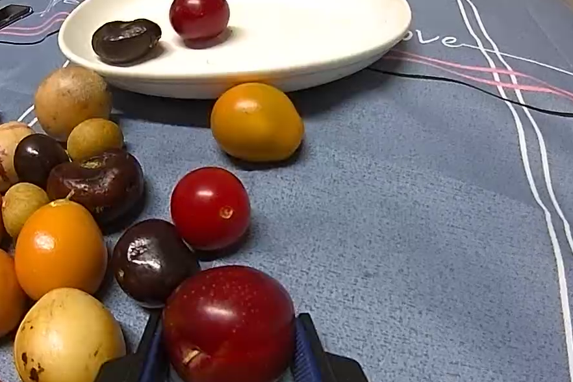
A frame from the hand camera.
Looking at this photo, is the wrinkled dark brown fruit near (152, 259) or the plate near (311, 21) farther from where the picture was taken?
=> the plate
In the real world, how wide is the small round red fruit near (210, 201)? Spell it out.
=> one inch
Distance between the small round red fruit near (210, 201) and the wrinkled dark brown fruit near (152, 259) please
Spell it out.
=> one inch
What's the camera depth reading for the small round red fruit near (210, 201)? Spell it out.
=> five inches
